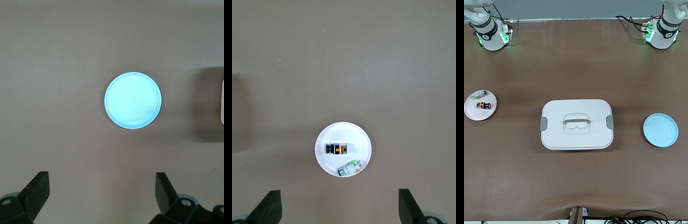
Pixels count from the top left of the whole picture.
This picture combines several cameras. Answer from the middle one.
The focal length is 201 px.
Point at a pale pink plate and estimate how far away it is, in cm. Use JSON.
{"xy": [325, 141], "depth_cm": 66.1}
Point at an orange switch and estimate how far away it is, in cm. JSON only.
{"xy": [336, 148], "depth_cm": 64.3}
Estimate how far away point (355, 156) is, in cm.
66.9
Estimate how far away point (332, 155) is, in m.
0.67
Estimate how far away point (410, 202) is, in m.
0.12
